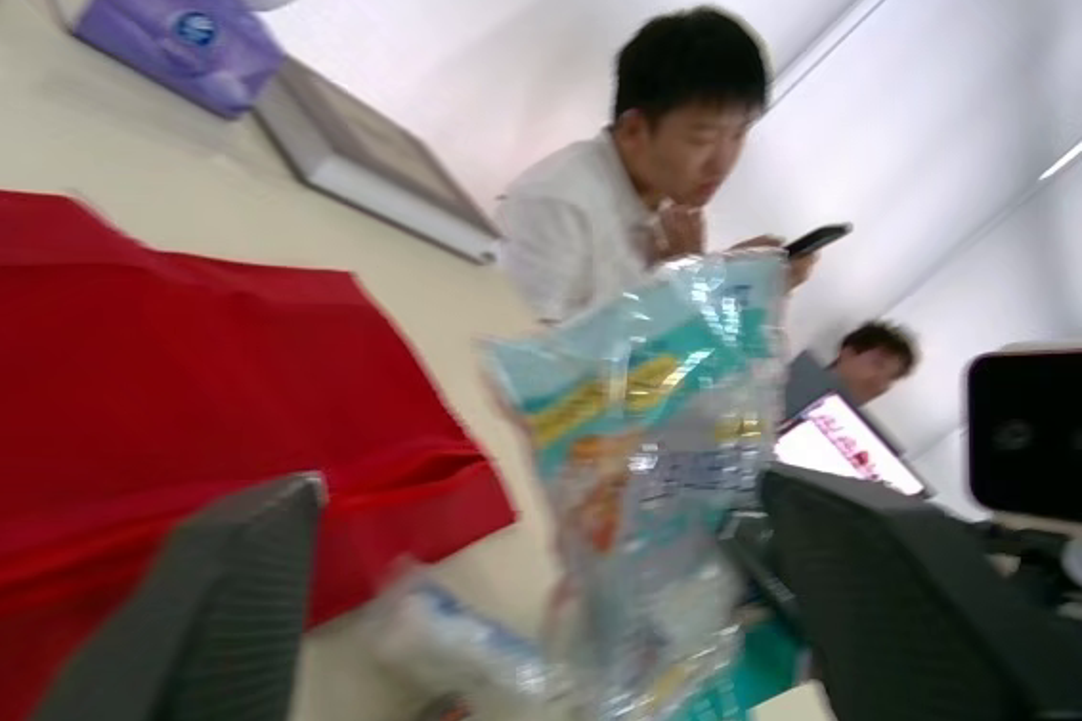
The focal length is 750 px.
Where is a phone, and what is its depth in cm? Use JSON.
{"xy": [1025, 423], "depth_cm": 17.4}
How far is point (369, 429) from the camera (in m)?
0.327
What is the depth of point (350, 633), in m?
0.240
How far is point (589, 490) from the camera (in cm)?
11.7
